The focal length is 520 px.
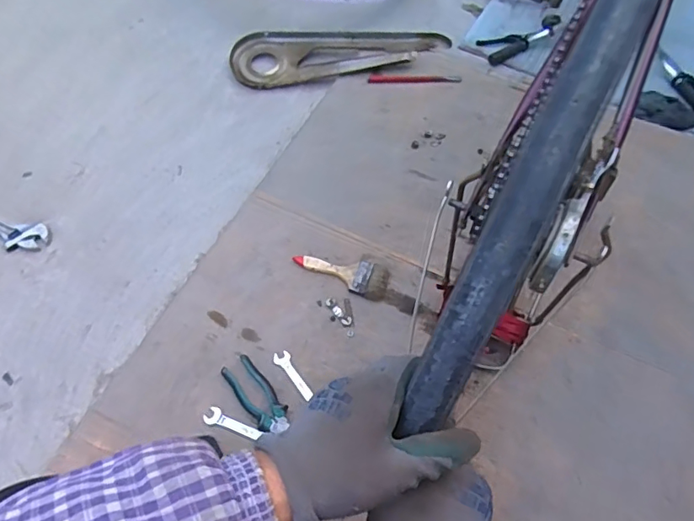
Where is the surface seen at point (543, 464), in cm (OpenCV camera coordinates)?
(31.7, 32.9, 83.0)

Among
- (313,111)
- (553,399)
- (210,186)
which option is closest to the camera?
(553,399)

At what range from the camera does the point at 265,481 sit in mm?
304

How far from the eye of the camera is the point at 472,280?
11.89 inches

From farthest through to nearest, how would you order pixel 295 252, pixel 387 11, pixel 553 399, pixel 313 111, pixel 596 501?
pixel 387 11 > pixel 313 111 > pixel 295 252 > pixel 553 399 > pixel 596 501

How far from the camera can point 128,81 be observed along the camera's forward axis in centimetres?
130.0

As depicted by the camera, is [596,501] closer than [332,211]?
Yes

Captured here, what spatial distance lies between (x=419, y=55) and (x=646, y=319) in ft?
2.651

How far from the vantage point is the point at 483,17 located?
149.4 centimetres

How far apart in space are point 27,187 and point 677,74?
1.585 meters

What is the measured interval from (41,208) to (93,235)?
0.445 ft

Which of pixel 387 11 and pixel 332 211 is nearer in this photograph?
pixel 332 211

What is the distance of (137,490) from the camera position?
0.920 feet

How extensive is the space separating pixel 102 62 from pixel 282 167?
59.3 centimetres

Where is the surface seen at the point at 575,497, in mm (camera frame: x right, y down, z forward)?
(358, 371, 808)

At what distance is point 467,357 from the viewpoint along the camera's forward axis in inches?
12.40

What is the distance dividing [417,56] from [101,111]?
2.569 ft

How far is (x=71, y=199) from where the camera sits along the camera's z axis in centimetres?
108.5

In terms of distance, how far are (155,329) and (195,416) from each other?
0.588 ft

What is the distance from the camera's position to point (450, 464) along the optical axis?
341 millimetres

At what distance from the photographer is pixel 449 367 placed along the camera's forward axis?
319mm

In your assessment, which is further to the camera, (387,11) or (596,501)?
(387,11)

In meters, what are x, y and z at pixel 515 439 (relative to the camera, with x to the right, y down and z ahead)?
(0.276, 0.294, 0.847)
